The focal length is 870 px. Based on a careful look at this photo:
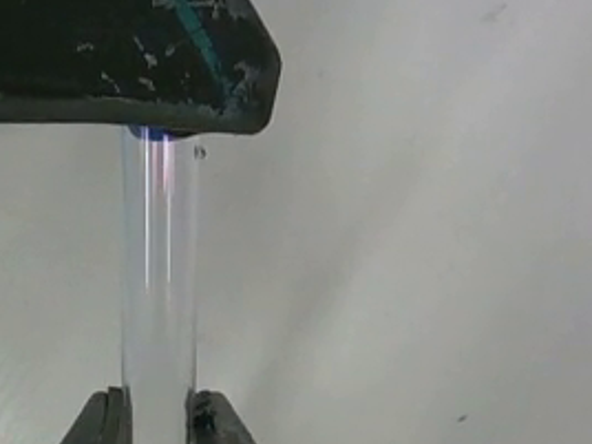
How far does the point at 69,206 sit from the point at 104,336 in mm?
37

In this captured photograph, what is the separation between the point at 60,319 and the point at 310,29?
0.11 meters

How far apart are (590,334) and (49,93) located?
18.0 centimetres

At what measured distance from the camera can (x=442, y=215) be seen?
0.24 m

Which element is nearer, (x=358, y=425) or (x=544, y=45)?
(x=358, y=425)

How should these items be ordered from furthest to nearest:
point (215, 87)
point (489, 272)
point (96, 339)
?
point (489, 272) → point (96, 339) → point (215, 87)

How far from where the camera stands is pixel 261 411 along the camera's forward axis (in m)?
0.22

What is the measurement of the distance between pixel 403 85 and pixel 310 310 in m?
0.07

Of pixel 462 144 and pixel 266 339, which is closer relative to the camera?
pixel 266 339

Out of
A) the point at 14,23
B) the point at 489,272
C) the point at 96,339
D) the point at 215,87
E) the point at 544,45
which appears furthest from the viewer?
the point at 544,45

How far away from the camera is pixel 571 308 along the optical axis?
0.792 ft

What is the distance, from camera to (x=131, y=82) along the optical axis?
0.368 feet

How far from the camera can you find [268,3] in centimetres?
25.3

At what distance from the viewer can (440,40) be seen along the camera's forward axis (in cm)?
25.7

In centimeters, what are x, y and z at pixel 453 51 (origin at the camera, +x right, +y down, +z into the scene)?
(4.3, -4.7, 25.7)

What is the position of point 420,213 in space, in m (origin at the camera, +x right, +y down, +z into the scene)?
(0.033, -0.002, 0.242)

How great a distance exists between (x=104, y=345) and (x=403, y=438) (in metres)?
0.08

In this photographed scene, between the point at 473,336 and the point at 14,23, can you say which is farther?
the point at 473,336

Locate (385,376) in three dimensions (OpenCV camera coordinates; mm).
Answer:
(23, 41, 228)

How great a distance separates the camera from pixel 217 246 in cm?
23.1

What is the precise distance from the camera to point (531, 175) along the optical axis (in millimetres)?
250

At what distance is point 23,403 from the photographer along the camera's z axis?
21.1cm
